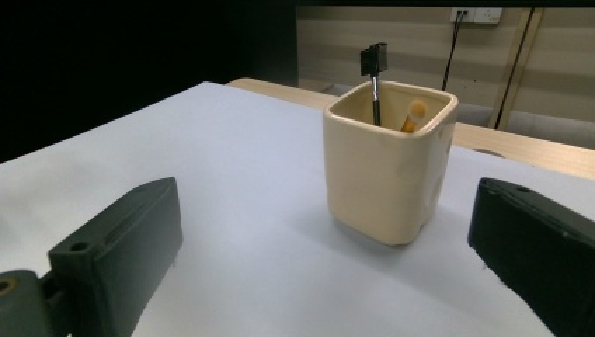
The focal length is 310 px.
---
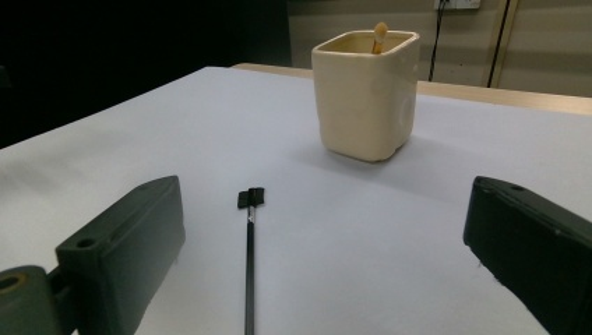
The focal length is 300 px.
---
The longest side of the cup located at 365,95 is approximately 14cm.
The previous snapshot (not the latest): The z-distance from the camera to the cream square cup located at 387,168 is 21cm.
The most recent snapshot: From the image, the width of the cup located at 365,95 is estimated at 9cm.
